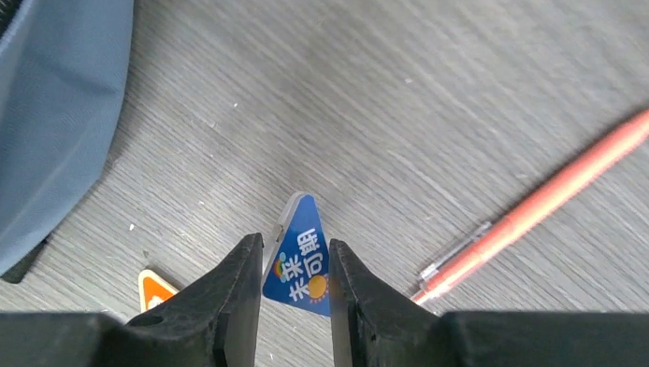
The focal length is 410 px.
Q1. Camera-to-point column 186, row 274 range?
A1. about 198 mm

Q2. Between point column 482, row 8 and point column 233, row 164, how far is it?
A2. about 129 mm

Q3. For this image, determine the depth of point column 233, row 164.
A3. about 188 mm

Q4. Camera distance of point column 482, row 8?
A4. about 181 mm

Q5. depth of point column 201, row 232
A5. about 194 mm

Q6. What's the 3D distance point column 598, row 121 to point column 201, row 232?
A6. about 195 mm

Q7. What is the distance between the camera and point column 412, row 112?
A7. about 189 mm

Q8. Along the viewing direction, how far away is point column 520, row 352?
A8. about 33 mm

